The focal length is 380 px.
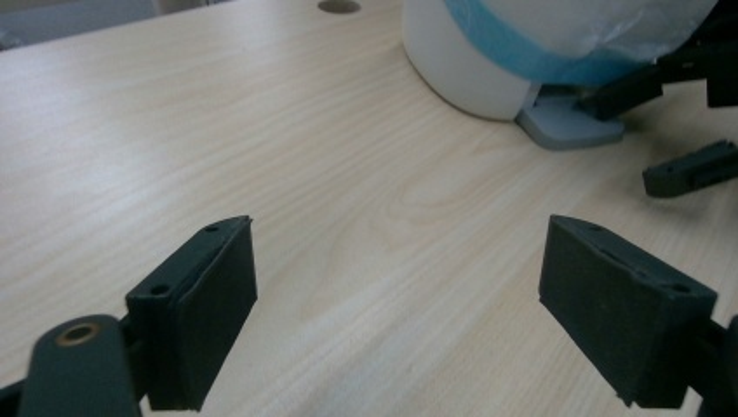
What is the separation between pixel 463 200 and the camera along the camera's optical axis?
222mm

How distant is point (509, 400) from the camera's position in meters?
0.147

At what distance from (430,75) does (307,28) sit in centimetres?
15.4

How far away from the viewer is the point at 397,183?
0.750 ft

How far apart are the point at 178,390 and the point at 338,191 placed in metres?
0.162

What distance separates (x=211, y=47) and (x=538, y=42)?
0.883ft

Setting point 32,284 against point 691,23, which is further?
point 691,23

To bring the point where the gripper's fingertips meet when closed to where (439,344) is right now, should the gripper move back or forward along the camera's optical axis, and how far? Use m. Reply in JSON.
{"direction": "forward", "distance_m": 0.047}

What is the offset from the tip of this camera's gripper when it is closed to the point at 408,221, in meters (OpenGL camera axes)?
(0.012, 0.000, -0.095)

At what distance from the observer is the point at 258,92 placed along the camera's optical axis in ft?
0.944

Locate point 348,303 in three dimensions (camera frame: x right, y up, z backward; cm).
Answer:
(-0.9, -4.3, -17.2)

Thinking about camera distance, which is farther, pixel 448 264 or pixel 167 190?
pixel 167 190

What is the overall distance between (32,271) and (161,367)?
0.163 metres

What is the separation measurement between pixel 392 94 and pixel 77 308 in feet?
0.787

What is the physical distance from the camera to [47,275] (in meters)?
0.172

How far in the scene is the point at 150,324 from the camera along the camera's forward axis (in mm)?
61

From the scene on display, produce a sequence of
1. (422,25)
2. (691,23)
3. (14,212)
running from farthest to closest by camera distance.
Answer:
(422,25) > (691,23) > (14,212)

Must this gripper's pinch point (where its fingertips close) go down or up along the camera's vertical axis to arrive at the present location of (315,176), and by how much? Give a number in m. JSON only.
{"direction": "up", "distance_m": 0.027}

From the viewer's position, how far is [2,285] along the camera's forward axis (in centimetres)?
16.8

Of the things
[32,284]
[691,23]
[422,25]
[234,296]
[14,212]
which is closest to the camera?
[234,296]

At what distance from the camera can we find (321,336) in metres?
0.161

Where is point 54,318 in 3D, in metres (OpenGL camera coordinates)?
(-0.133, -0.047, -0.159)

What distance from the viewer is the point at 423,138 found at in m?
0.262

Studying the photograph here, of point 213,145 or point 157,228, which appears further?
point 213,145

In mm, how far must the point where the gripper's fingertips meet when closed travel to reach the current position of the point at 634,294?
61

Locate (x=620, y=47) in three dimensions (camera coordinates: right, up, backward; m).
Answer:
(0.159, 0.102, -0.237)

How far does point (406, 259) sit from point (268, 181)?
0.308ft
